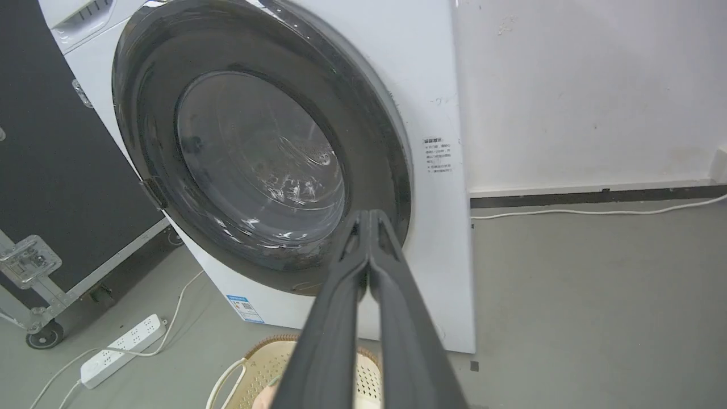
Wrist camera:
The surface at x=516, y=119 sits 78.1cm from the camera.
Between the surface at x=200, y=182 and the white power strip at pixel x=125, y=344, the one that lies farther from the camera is the white power strip at pixel x=125, y=344.
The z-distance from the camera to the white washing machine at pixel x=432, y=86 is 29.5cm.
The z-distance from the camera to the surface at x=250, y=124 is 45.2cm.
